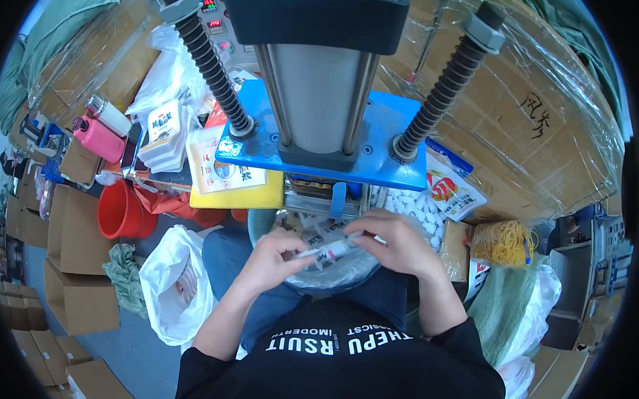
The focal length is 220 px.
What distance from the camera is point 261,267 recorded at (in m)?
0.279

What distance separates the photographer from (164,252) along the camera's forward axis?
635 mm

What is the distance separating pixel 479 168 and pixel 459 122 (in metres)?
0.087

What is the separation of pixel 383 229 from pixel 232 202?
303 millimetres

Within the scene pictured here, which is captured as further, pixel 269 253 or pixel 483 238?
pixel 483 238

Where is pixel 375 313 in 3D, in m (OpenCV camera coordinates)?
(0.131, 0.262, 0.437)

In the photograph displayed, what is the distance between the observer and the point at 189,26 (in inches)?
3.17

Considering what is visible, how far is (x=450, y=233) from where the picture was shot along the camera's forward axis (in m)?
0.388

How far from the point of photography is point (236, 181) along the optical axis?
1.377 ft

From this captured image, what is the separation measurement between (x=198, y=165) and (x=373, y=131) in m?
0.365

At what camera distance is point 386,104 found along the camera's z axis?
0.763 ft

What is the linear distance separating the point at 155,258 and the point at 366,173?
2.651 ft

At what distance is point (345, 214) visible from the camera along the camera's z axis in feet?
1.475

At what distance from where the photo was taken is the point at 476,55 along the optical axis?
0.078 metres

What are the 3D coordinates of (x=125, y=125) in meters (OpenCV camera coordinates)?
(-0.652, -0.246, 0.475)

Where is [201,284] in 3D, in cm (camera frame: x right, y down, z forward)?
(-37.4, 27.7, 58.2)

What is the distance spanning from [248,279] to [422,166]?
0.868ft

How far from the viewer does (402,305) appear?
0.495m

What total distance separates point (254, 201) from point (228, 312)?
224 mm
